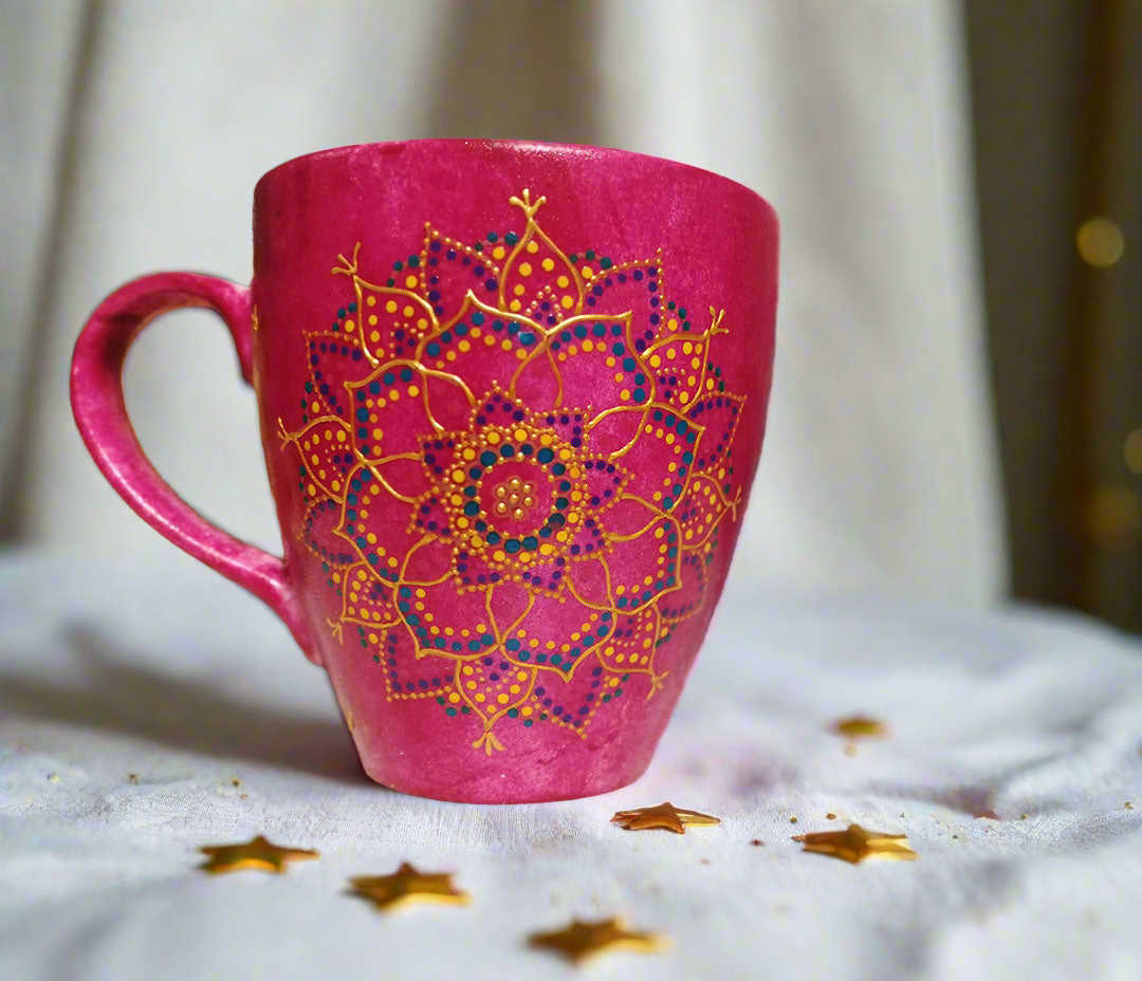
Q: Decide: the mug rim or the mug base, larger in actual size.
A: Physically, out of the mug base and the mug rim, the larger is the mug rim.
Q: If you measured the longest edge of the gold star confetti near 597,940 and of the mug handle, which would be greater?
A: Between the gold star confetti near 597,940 and the mug handle, the physically larger object is the mug handle.
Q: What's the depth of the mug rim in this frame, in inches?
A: In camera coordinates, the mug rim has a depth of 10.6 inches.
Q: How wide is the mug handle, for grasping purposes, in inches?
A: The real width of the mug handle is roughly 1.2 inches.
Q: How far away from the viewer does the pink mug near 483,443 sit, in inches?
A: The distance from the camera to the pink mug near 483,443 comes out to 10.7 inches.
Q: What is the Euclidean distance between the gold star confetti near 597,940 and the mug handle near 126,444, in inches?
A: A straight line from the gold star confetti near 597,940 to the mug handle near 126,444 would be 5.1 inches long.
